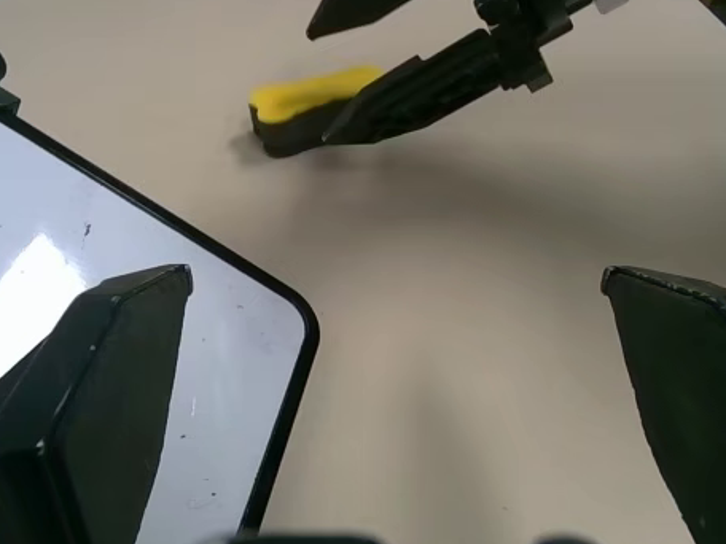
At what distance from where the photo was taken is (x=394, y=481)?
0.172 metres

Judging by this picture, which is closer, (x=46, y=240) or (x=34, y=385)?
(x=34, y=385)

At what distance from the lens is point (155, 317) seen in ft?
0.280

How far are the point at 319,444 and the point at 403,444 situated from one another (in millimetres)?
24

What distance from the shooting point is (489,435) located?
0.593 feet

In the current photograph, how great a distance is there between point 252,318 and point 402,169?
4.70 inches

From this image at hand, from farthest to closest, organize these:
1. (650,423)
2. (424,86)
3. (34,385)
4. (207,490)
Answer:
(424,86) > (207,490) > (650,423) > (34,385)

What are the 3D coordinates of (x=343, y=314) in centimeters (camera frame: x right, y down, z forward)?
(-0.7, 1.4, 21.6)

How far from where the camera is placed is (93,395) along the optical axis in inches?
2.58

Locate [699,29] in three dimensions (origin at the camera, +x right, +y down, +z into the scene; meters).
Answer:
(0.204, -0.147, 0.373)

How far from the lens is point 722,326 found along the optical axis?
74 millimetres

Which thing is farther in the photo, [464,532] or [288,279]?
[288,279]

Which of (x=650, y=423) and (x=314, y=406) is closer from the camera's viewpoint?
(x=650, y=423)

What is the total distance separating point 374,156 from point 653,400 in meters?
0.215

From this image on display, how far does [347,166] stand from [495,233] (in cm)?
7.8

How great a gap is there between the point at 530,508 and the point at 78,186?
154mm

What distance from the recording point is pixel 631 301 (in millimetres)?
97

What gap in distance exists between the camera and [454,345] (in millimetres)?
205

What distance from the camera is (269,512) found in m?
0.166

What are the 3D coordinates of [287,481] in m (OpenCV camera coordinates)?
(-0.021, 0.056, 0.172)

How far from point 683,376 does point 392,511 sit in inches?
4.03

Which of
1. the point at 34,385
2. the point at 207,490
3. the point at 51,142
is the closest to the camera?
the point at 34,385

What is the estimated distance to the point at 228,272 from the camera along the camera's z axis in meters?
0.196
